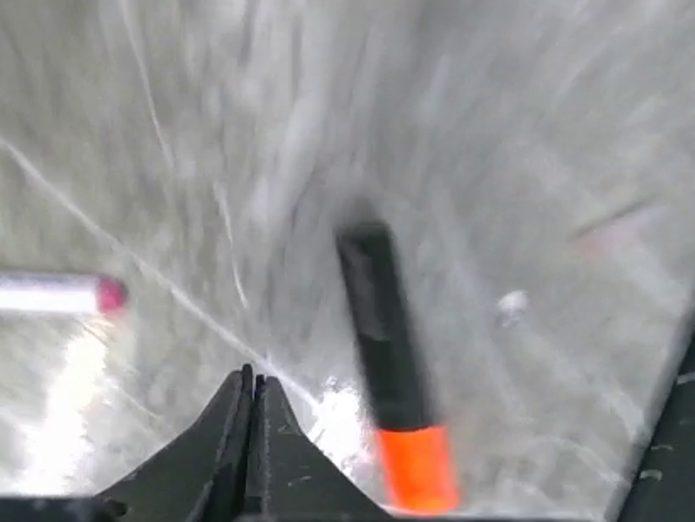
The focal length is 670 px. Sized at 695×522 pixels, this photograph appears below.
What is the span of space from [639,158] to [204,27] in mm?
171

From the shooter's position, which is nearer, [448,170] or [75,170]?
[75,170]

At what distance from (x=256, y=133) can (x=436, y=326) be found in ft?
0.324

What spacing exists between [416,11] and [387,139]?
0.047m

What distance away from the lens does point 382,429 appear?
24.0 cm

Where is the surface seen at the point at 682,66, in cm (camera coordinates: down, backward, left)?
(-7.3, -27.1, -12.7)

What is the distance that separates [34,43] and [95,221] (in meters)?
0.065

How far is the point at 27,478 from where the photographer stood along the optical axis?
0.755ft

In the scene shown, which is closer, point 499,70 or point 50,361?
point 50,361

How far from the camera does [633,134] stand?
26.8cm

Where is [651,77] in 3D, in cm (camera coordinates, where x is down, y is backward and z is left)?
(-6.9, -26.9, -11.5)

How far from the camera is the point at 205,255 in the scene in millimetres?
240

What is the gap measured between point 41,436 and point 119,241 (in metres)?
0.078

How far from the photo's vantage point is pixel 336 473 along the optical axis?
0.089 meters

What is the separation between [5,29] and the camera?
0.225 metres

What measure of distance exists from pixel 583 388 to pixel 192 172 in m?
0.173

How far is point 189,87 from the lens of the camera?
0.777 ft

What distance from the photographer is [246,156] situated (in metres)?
0.241

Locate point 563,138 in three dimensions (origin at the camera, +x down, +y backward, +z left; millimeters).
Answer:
(-46, -263, -81)

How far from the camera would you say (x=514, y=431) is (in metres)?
0.264
